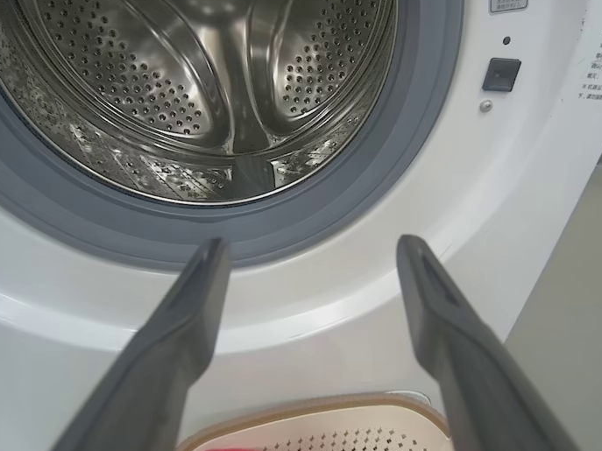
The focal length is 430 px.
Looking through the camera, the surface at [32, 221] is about 0.29 m away.
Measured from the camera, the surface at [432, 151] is 0.30 m away.
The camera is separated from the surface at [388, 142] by 0.29 m.
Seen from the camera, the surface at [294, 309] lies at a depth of 0.38 m.
